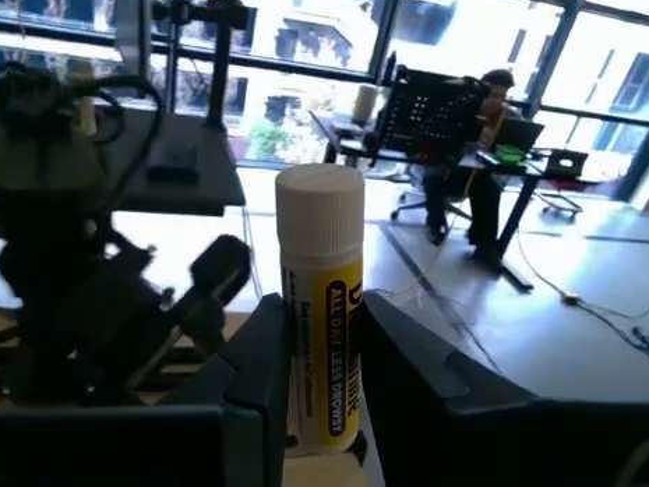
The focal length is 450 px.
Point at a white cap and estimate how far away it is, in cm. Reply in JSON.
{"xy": [318, 187], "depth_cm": 8.7}
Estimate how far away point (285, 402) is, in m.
0.087
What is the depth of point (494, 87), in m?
2.677
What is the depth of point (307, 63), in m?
3.607
